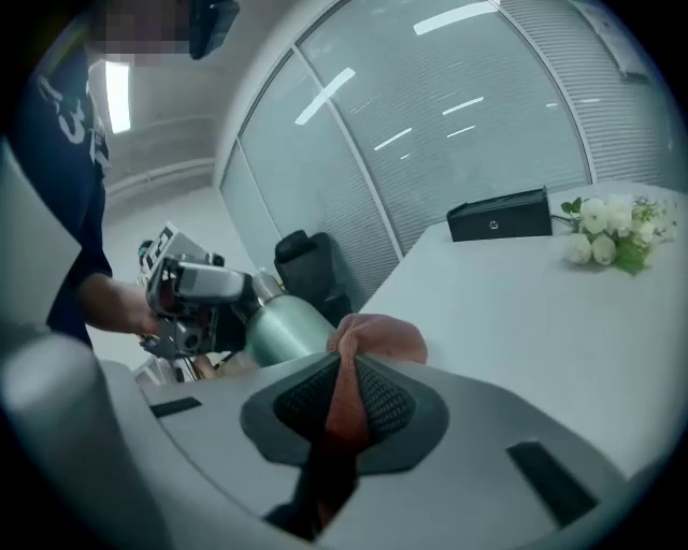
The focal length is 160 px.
> What's the depth to the cloth seen at (346, 404) (cm)? Reply in plain English.
Close to 9.1 cm.
> Find the difference in distance from the camera, pixel (223, 191) versus pixel (377, 246). Give it in cm. Reply in plain English.
I'd say 92.8 cm.
> Need depth of pixel (399, 259) from the camera. Give it in cm. Reply in plain English.
97.0 cm, roughly.
> Find the depth of pixel (449, 292). Give it in cm. Reply in plain English.
Estimated at 22.0 cm.
> distance from camera to pixel (288, 280) (cm)? Reply in plain English.
Close to 124.8 cm.
> the depth at pixel (445, 329) (cm)? Reply in plain English.
16.6 cm from the camera.
